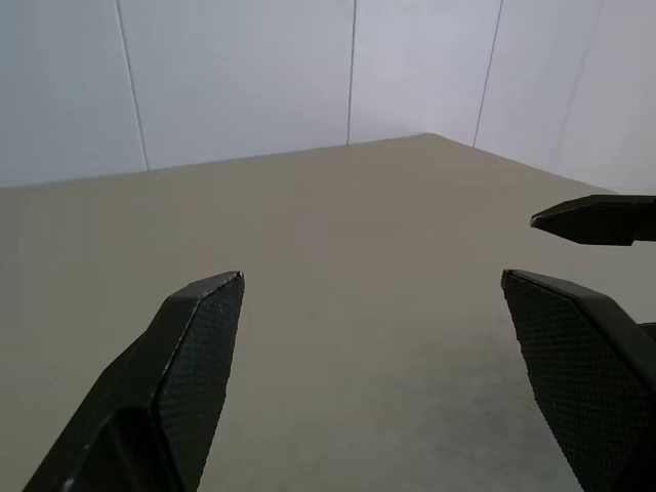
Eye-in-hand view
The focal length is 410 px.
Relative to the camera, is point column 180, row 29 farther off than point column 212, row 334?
yes
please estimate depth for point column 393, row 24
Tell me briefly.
Maybe 747 mm.
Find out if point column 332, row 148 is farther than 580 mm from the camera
yes
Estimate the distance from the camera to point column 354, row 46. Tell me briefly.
Around 729 mm.
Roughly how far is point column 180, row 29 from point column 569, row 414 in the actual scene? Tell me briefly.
Approximately 670 mm.
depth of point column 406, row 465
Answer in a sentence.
I'd say 225 mm.
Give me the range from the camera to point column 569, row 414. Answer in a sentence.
That's 76 mm.
